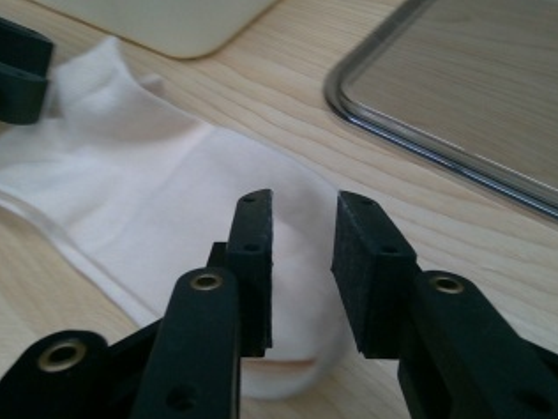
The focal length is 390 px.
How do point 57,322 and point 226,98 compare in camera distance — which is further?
point 226,98

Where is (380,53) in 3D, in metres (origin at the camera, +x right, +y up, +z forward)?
(0.056, 0.087, 0.214)

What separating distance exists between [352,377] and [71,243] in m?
0.12

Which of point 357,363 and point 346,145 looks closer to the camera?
point 357,363

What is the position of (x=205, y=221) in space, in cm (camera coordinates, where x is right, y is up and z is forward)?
(-2.7, -0.5, 14.1)

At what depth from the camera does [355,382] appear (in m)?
0.12

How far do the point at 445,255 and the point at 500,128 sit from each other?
75 mm

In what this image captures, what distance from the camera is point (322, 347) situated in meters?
0.12

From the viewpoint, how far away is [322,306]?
114mm

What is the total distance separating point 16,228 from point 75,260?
0.04 m

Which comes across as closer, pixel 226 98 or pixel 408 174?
pixel 408 174

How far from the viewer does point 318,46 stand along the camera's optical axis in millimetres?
225

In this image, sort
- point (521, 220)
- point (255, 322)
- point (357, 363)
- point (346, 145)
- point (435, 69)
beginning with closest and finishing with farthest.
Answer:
1. point (255, 322)
2. point (357, 363)
3. point (521, 220)
4. point (346, 145)
5. point (435, 69)

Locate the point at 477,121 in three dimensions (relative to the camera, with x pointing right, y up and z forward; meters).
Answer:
(0.093, 0.042, 0.181)

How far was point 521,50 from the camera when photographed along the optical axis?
0.679 ft

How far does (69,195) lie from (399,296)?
0.15 metres

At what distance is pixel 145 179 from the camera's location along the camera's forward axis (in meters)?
0.15

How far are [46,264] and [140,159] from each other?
6.1 cm

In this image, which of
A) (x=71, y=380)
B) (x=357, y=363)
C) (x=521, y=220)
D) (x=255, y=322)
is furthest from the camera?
(x=521, y=220)

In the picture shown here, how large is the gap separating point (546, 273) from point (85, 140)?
18.7 centimetres

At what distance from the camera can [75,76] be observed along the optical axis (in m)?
0.17

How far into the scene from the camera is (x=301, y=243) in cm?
12.0

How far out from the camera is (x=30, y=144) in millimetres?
183
